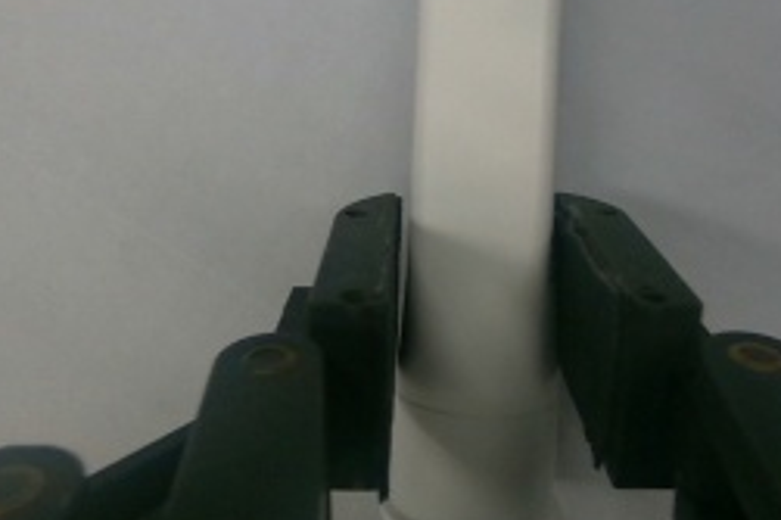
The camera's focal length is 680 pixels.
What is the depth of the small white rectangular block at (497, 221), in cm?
8.4
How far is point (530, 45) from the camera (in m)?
0.078
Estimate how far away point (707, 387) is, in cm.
6.2
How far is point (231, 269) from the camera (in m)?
0.121
